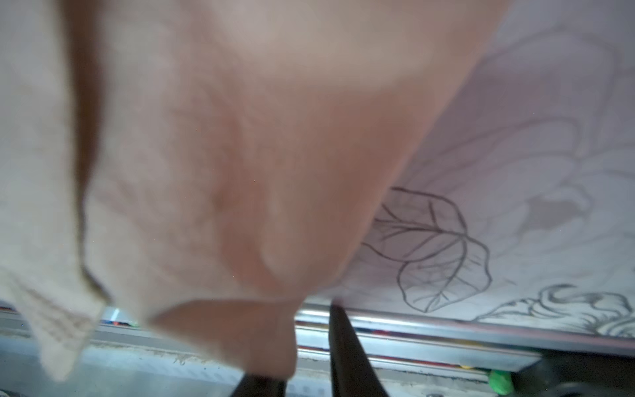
Is pixel (540,345) more in the foreground than pixel (442,245)? Answer in JSON. Answer: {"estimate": false}
Is pixel (536,294) more in the foreground than pixel (325,381)? Answer in JSON. Answer: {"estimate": true}
Tell me the distance from the viewpoint to pixel (508,284). Give it in cm. Answer in JSON. Answer: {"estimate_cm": 7.3}
